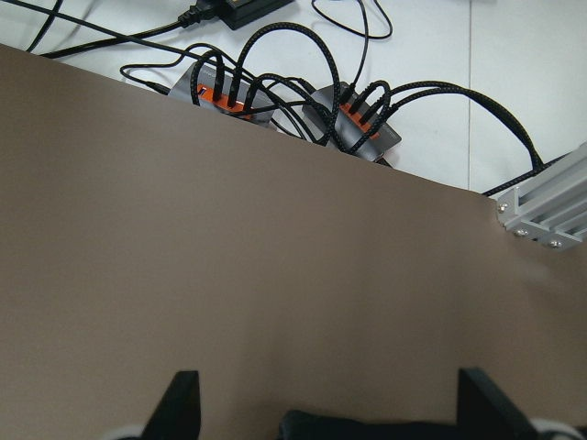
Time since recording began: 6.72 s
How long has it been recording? 6.72 seconds
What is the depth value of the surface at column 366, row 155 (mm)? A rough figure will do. Roughly 439 millimeters
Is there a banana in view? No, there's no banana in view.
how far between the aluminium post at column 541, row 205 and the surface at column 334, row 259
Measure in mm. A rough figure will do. Roughly 175 millimeters
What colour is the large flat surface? The large flat surface is brown.
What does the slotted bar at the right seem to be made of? It seems to be made of metal, probably aluminium.
